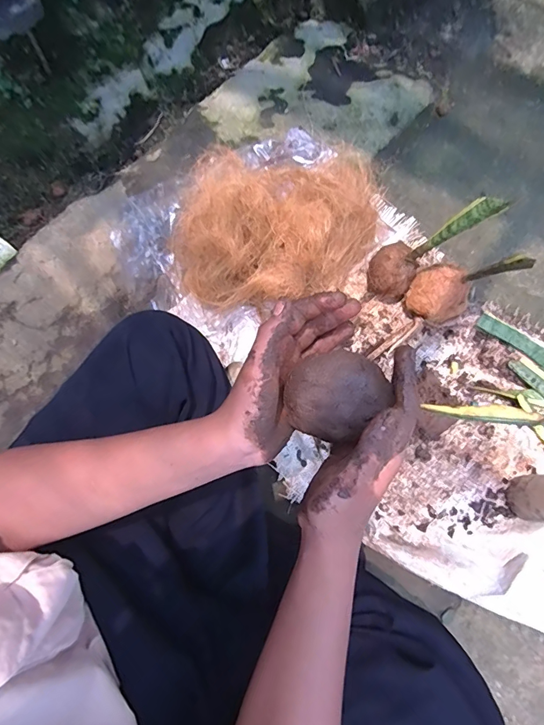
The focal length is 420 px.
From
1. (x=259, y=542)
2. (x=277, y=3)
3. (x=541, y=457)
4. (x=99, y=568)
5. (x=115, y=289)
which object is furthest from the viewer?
(x=277, y=3)

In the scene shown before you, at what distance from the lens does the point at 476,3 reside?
37.56 inches

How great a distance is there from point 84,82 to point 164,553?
0.99 meters

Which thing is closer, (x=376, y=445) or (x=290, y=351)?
(x=376, y=445)

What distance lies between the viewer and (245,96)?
35.13 inches

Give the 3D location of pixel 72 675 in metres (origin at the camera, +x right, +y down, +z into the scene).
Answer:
(-0.144, 0.227, 0.299)

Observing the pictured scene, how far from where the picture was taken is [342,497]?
278mm

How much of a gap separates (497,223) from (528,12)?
56.9 centimetres

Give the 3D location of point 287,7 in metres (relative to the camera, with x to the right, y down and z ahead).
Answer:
(0.040, -0.901, 1.080)

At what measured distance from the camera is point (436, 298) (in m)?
0.66

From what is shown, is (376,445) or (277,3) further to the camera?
(277,3)

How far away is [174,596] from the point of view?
0.43 metres

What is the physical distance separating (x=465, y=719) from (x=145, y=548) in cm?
33.4

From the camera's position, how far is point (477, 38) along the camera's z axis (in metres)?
0.92

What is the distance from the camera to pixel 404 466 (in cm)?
66.1

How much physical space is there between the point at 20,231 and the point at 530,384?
40.94 inches

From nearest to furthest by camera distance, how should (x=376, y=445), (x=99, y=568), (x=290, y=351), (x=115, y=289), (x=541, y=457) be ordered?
(x=376, y=445) → (x=290, y=351) → (x=99, y=568) → (x=541, y=457) → (x=115, y=289)

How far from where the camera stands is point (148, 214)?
2.436ft

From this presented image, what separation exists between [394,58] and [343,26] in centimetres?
13.8

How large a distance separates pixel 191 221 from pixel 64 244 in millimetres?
259

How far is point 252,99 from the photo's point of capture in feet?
2.90

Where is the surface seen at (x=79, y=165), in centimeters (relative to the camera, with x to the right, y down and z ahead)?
(-42.2, -43.2, 93.6)

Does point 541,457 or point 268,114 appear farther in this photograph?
point 268,114
